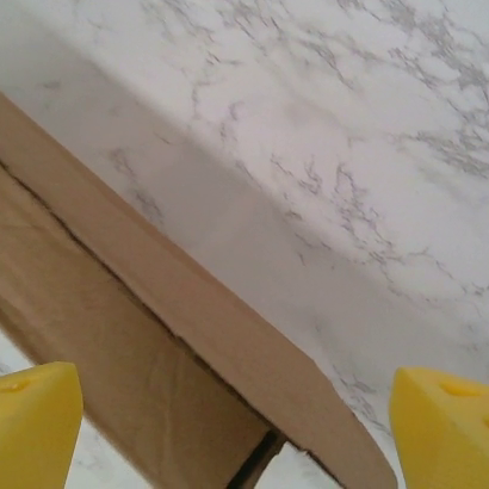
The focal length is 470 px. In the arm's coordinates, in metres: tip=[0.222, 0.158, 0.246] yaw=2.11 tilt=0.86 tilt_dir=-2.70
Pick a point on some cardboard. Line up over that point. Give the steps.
Cardboard: at (86, 285)
Going straight down, the gripper lands at: (214, 399)
Gap right in the image ~ -0.048 m
Gap up in the image ~ 0.038 m
Image right, in the arm's axes = (cos(yaw), sin(yaw)) = (cos(2.11), sin(2.11)) = (-0.513, 0.858)
Image up, in the arm's axes = (-sin(yaw), cos(yaw)) = (-0.858, -0.513)
Move = gap right * image right + gap up * image up = -0.048 * (-0.513, 0.858) + 0.038 * (-0.858, -0.513) = (-0.008, -0.061) m
New position = tip + move = (0.222, 0.158) + (-0.008, -0.061) = (0.214, 0.097) m
Length of the move = sqrt((-0.008)**2 + (-0.061)**2) = 0.062 m
Already lined up (within 0.02 m)? 0.062 >= 0.02, so no
